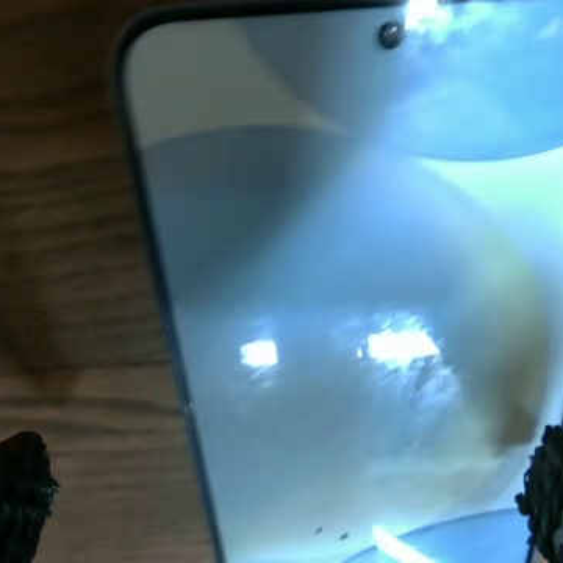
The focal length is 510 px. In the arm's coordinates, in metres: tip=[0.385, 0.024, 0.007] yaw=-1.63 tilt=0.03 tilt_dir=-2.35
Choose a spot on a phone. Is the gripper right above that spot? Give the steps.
Phone: at (385, 146)
Where the gripper would land: (293, 425)
Gap right in the picture ~ 0.014 m
Gap up in the picture ~ 0.058 m
Picture right, in the arm's axes = (cos(yaw), sin(yaw)) = (cos(-1.63), sin(-1.63)) = (-0.059, -0.998)
Picture up, in the arm's axes = (-sin(yaw), cos(yaw)) = (0.998, -0.059)
Move = gap right * picture right + gap up * picture up = 0.014 * (-0.059, -0.998) + 0.058 * (0.998, -0.059) = (0.057, -0.017) m
New position = tip + move = (0.385, 0.024) + (0.057, -0.017) = (0.442, 0.007) m
Distance to move = sqrt(0.057**2 + (-0.017)**2) = 0.059 m
Lined up (within 0.02 m)? 0.059 >= 0.02, so no
